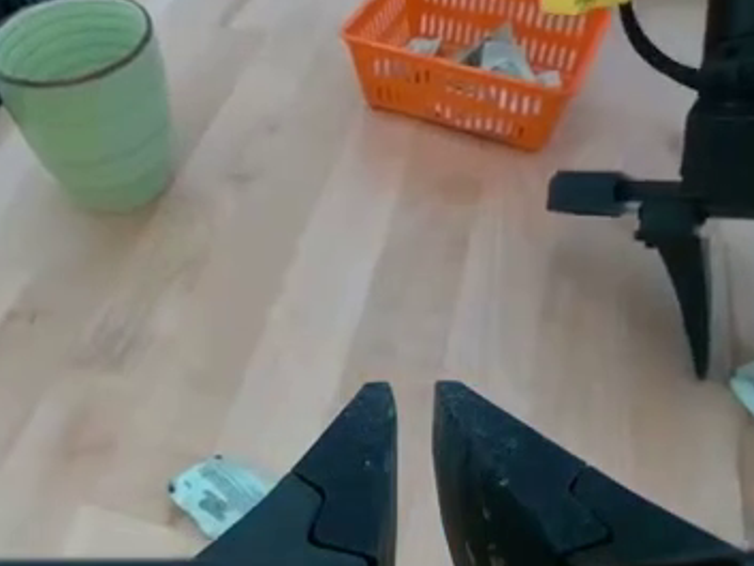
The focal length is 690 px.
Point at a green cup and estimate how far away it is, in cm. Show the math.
Location: (73, 54)
Opposite edges: (56, 1), (118, 210)
Span in pixels = √((118 - 56)² + (210 - 1)²) = 218 px
Physical span ≈ 11.9 cm
Distance = focal length · physical span / span in pixels = 690 · 11.9 / 218 = 37.7 cm
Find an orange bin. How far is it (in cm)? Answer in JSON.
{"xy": [438, 1], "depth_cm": 49.9}
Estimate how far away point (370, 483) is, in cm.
7.2
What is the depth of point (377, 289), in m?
0.38
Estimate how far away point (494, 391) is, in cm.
33.4
